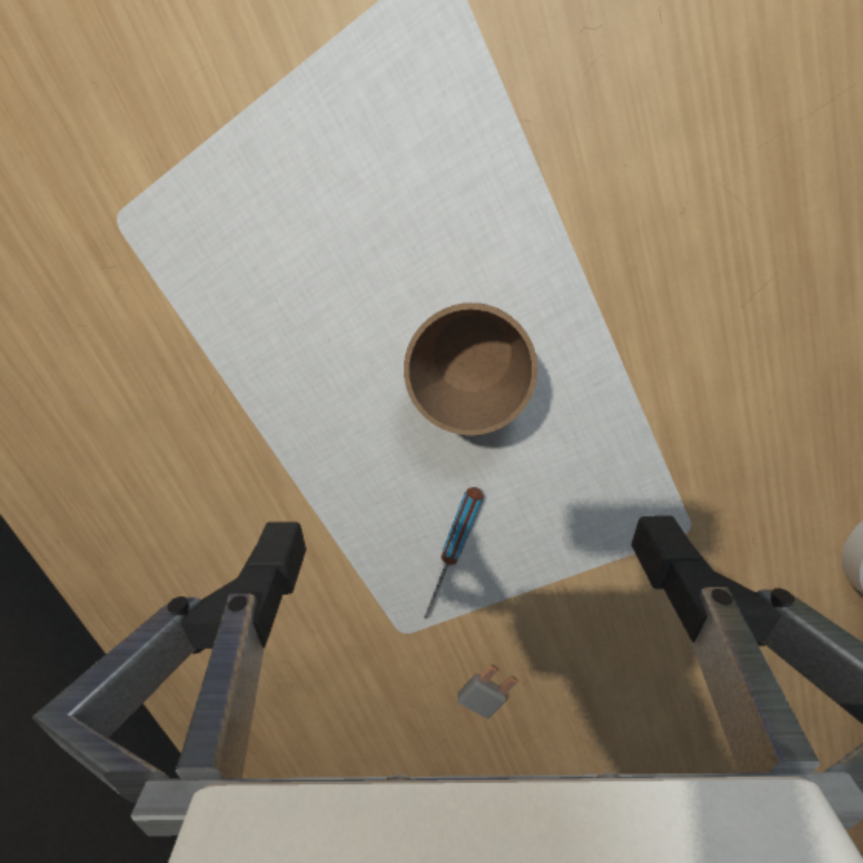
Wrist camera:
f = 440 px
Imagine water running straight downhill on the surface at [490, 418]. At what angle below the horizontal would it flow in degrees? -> 85
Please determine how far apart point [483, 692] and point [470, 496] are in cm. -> 20.2
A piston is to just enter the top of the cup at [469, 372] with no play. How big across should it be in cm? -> 7.0
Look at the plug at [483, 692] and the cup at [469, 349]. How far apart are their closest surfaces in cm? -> 25.0
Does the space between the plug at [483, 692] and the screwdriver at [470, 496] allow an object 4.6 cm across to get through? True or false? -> True.
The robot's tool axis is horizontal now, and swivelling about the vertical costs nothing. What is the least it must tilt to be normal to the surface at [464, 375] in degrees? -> 90
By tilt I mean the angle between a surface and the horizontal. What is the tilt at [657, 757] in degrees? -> 0
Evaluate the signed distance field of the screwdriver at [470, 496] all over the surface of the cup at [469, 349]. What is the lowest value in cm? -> 7.0
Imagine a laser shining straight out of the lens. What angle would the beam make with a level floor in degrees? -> 69
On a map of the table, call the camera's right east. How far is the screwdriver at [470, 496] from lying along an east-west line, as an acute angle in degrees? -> 73
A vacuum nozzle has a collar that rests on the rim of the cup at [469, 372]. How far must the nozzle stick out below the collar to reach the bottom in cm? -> 5.8
